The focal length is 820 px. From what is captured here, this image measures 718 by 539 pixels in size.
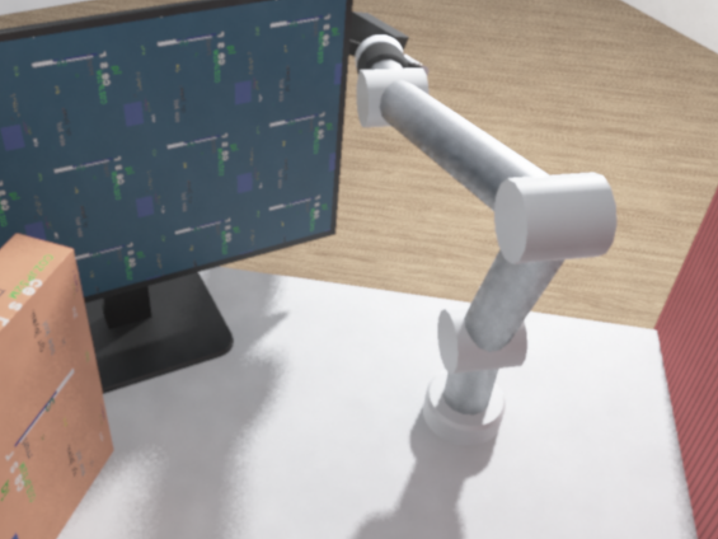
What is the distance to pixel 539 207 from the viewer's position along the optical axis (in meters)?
0.648

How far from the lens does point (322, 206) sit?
1038 mm

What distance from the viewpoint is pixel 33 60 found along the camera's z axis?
2.442 feet

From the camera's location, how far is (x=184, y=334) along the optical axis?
1.014m

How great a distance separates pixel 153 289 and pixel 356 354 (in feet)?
0.922

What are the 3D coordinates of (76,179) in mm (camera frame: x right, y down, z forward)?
(-293, -93, 845)

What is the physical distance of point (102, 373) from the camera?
3.147ft

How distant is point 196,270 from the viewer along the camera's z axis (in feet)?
3.296

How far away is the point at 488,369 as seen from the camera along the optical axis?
0.867 meters

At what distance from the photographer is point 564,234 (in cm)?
65.5

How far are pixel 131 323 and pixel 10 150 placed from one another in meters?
0.301

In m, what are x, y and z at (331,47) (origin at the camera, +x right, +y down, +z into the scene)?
(-0.030, -0.241, 0.892)
